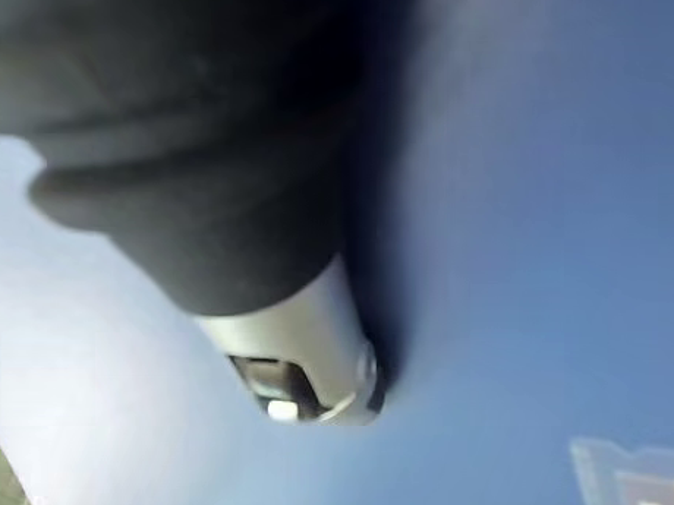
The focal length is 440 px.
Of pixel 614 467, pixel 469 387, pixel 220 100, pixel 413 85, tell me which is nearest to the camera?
pixel 220 100

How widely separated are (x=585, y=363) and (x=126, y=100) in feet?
0.320

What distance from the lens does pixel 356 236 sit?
94mm

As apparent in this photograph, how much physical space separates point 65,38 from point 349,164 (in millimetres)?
56

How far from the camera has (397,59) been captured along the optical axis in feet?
0.239

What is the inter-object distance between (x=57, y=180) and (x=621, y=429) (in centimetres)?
11.7

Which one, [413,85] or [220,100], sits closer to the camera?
[220,100]

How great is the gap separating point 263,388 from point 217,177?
0.048m

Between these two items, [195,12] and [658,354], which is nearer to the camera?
[195,12]

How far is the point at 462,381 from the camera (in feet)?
0.472

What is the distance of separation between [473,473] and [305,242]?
5.00 inches

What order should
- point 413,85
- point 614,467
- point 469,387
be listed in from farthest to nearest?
point 469,387
point 614,467
point 413,85

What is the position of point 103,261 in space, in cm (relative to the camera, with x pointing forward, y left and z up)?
(14.1, 7.1, -0.2)

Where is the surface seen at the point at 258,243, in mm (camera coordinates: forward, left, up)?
(69, 12, 1)

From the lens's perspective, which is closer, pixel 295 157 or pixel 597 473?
pixel 295 157

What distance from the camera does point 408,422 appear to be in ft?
0.522

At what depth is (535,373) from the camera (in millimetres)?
105

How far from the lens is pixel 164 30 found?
0.202 ft

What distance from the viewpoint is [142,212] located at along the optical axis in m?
0.065

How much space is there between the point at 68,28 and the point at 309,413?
0.281 feet

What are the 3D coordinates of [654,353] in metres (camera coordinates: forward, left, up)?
(0.086, -0.064, -0.020)

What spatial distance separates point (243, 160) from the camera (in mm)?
61

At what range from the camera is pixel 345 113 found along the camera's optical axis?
0.212 feet
